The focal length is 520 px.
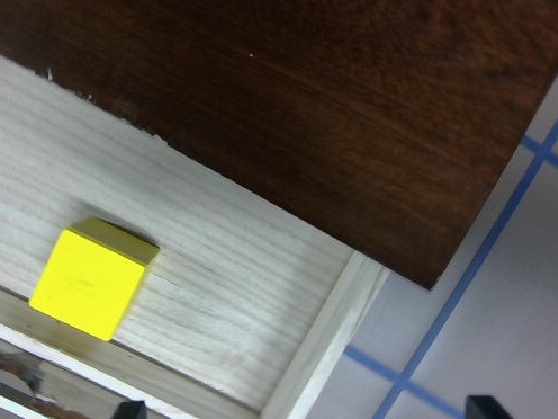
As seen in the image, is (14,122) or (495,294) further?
(495,294)

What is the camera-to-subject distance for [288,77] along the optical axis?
243mm

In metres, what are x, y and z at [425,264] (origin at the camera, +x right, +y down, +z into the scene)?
(0.071, 0.026, 0.254)

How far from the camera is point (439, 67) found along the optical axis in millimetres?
249

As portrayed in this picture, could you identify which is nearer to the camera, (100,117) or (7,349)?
(7,349)

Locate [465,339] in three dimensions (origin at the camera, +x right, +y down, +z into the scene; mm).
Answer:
(170, 119, 481)

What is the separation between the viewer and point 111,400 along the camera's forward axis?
11.58 inches

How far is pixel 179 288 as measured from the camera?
337 millimetres

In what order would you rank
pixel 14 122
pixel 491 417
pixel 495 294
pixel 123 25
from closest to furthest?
pixel 491 417, pixel 123 25, pixel 14 122, pixel 495 294

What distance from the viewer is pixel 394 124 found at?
249 millimetres

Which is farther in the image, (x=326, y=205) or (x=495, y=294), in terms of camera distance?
(x=495, y=294)

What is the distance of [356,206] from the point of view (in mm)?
250

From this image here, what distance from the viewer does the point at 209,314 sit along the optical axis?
340 millimetres

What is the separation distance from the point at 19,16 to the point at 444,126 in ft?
0.66

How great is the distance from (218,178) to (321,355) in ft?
0.41

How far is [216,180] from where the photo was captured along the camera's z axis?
1.086 ft

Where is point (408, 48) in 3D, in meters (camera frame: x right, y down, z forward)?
(0.060, -0.075, 0.247)

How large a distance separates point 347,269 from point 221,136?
0.449 ft

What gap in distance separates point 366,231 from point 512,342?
31.2cm

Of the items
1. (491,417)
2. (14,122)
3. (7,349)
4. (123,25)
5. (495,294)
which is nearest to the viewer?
(491,417)

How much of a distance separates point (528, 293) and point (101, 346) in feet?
1.23

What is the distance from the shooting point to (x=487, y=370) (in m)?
0.48

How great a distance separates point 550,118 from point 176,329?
1.220 feet
